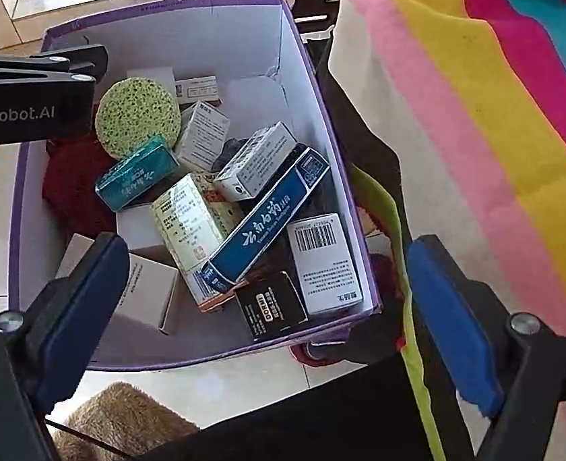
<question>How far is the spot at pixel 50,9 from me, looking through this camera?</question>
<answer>902 millimeters</answer>
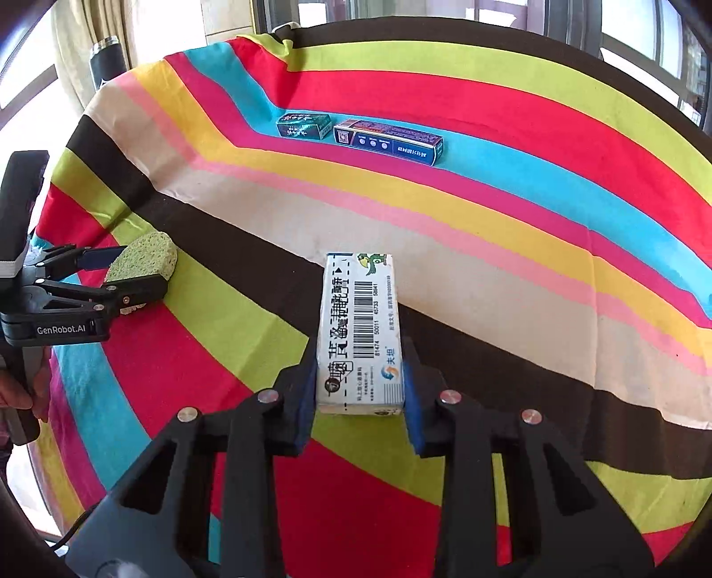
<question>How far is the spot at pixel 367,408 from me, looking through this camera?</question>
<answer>94 millimeters</answer>
